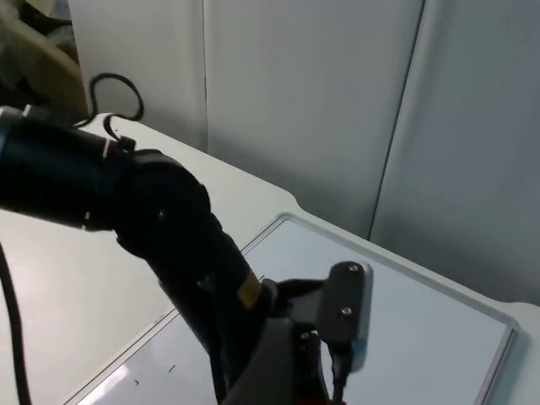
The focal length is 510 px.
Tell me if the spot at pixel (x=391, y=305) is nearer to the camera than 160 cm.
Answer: Yes.
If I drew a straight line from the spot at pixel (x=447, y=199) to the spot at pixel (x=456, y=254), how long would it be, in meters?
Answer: The distance is about 0.097 m.
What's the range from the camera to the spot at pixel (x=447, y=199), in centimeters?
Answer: Roughly 78.6 cm from the viewpoint.
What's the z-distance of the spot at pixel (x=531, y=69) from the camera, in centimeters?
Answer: It's about 62.4 cm away.
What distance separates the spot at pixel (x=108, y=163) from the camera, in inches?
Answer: The spot at pixel (x=108, y=163) sits about 10.5 in away.
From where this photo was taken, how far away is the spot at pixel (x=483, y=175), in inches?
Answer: 28.8 in or so.
